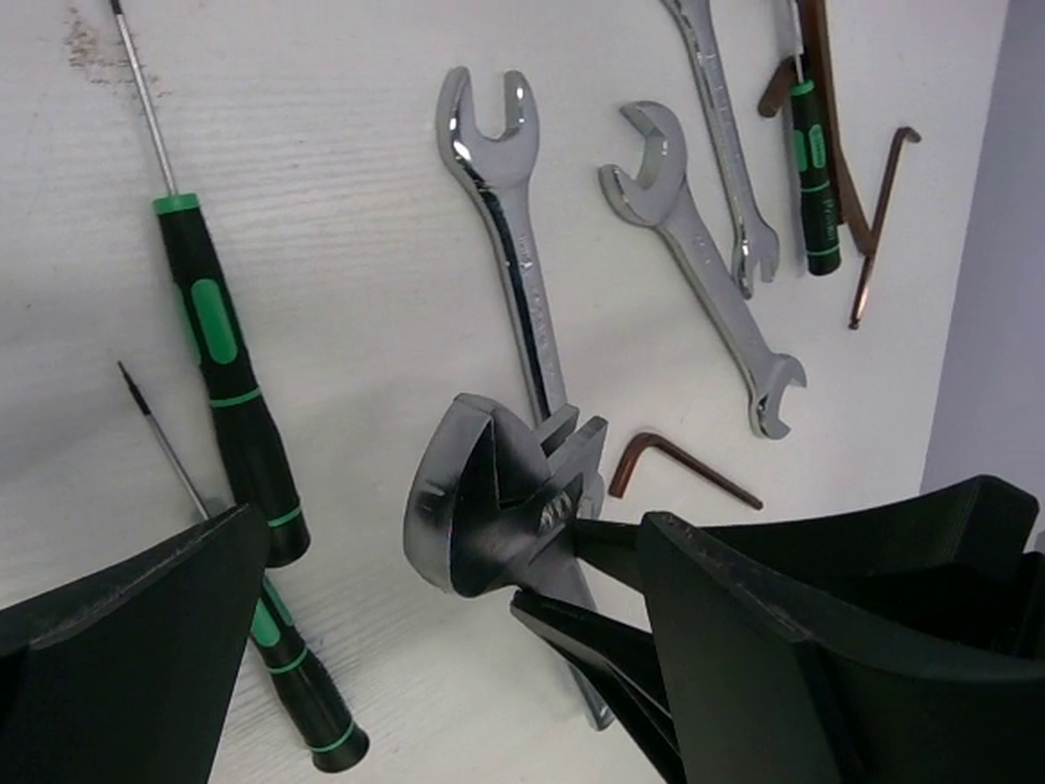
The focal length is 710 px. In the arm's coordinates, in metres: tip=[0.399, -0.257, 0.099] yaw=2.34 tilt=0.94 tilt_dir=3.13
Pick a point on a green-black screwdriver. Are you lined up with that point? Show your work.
Green-black screwdriver: at (233, 388)
Where the gripper would land if lowered straight down: (453, 523)
Error right in the image ≈ -0.017 m
Error up in the image ≈ 0.022 m
Image right, in the arm's axes = (cos(yaw), sin(yaw)) = (cos(2.34), sin(2.34)) = (-0.696, 0.718)
Image up, in the arm's axes = (-sin(yaw), cos(yaw)) = (-0.718, -0.696)
Move = error right * image right + error up * image up = -0.017 * (-0.696, 0.718) + 0.022 * (-0.718, -0.696) = (-0.004, -0.028) m
Target = tip + move = (0.399, -0.257) + (-0.004, -0.028) = (0.395, -0.285) m
Distance to move = sqrt((-0.004)^2 + (-0.028)^2) = 0.028 m
Lined up (within 0.02 m)? 0.028 >= 0.02, so no
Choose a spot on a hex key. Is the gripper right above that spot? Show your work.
Hex key: at (678, 455)
Where the gripper would land if lowered straight down: (453, 523)
Error right in the image ≈ 0.200 m
Error up in the image ≈ -0.039 m (measured parallel to the ground, though from here the point appears above the landing spot)
Image right, in the arm's axes = (cos(yaw), sin(yaw)) = (cos(2.34), sin(2.34)) = (-0.696, 0.718)
Image up, in the arm's axes = (-sin(yaw), cos(yaw)) = (-0.718, -0.696)
Move = error right * image right + error up * image up = 0.200 * (-0.696, 0.718) + (-0.039) * (-0.718, -0.696) = (-0.111, 0.171) m
Target = tip + move = (0.399, -0.257) + (-0.111, 0.171) = (0.288, -0.086) m
Distance to move = sqrt((-0.111)^2 + 0.171^2) = 0.204 m
Lined up (within 0.02 m)? 0.204 >= 0.02, so no
